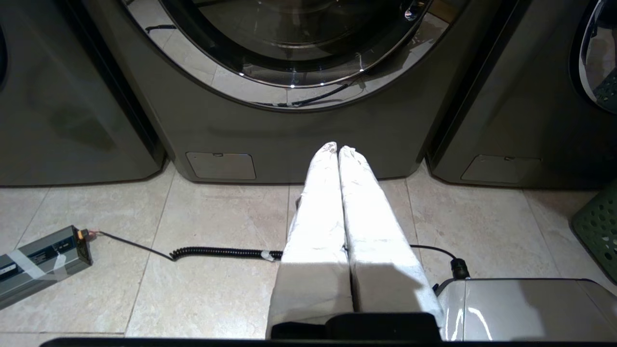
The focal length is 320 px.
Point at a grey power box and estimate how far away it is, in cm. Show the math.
Location: (52, 258)
Endpoints: (28, 244), (48, 286)
Size in the image = √((48 − 28)² + (286 − 244)²) = 47 px
Actual size ≈ 10.7 cm
Distance from the camera = focal length × actual size / size in the image = 320 × 10.7 / 47 = 72.9 cm
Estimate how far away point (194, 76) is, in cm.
57.2
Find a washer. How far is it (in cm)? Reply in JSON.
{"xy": [266, 77], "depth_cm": 57.8}
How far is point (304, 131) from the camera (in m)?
0.710
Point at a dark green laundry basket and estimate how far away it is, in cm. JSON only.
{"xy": [594, 220], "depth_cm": 75.1}
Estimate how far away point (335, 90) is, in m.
0.606
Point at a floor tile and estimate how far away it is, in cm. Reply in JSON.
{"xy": [118, 208], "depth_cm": 84.1}
